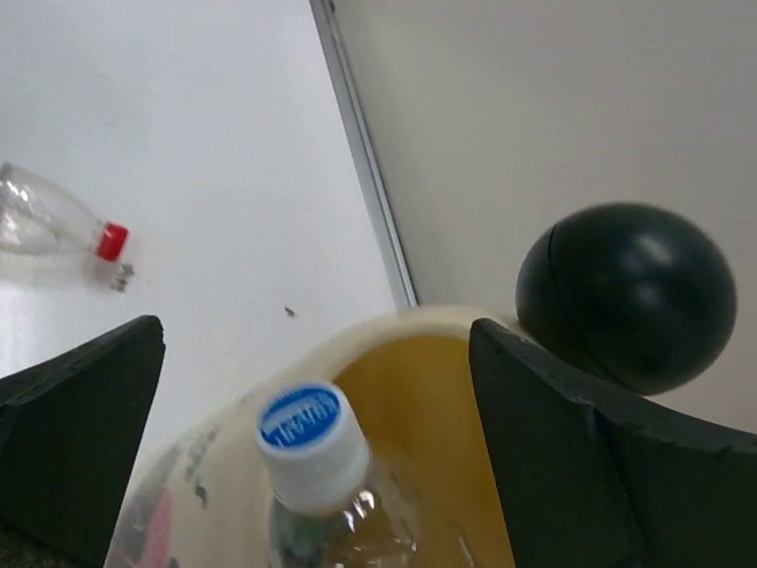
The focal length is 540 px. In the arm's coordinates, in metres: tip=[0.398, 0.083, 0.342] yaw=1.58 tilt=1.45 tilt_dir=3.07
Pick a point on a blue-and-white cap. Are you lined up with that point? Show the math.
Blue-and-white cap: at (313, 445)
Where the gripper would land if lowered vertically: (78, 489)
Offset right in the image ≈ 0.010 m
Offset up in the image ≈ -0.027 m (measured in the arm's xy plane; from this camera angle, the point appears above the landing spot)
Image right, in the arm's axes = (cos(yaw), sin(yaw)) = (cos(1.58), sin(1.58)) = (-0.009, 1.000)
Image up, in the arm's axes = (-sin(yaw), cos(yaw)) = (-1.000, -0.009)
Move = offset right × image right + offset up × image up = 0.010 × (-0.009, 1.000) + (-0.027) × (-1.000, -0.009) = (0.027, 0.010) m
Goal = tip + move = (0.398, 0.083) + (0.027, 0.010) = (0.425, 0.093) m
Distance to move = √(0.027² + 0.010²) = 0.029 m
Lined up (within 0.02 m)? 0.029 ≥ 0.02, so no
